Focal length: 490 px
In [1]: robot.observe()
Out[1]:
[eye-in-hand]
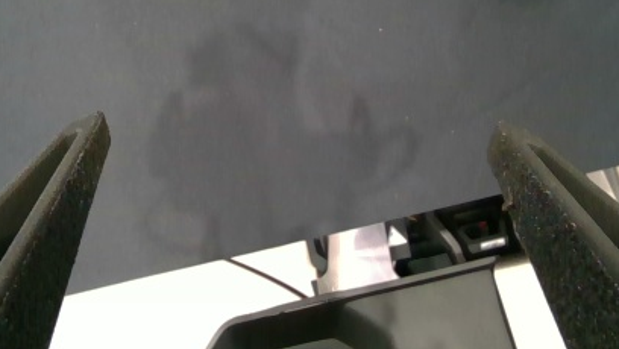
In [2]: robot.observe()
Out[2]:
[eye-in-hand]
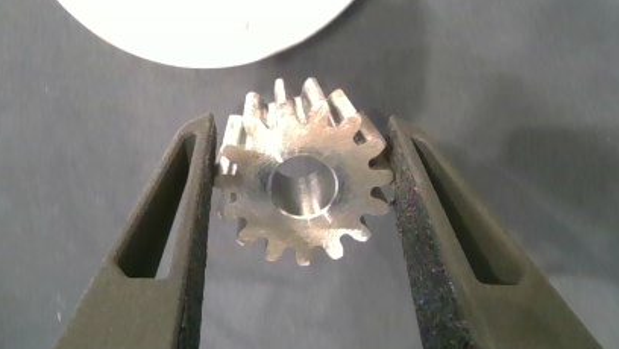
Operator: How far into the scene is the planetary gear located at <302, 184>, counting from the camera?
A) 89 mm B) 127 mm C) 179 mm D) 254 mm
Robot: B
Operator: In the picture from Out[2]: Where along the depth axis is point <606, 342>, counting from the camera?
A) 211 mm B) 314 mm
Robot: A
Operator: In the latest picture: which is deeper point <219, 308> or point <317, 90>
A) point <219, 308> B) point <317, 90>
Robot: A
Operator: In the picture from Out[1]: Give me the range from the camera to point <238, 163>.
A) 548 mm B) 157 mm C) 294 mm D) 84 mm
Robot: C
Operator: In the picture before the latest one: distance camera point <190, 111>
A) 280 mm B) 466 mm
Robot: A
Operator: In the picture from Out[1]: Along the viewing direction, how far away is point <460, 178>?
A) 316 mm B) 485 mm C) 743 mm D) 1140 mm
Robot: A
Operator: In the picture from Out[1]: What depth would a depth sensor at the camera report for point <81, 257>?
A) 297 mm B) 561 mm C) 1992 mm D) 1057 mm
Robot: A
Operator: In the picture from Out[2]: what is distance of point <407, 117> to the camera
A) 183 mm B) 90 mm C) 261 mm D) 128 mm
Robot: A
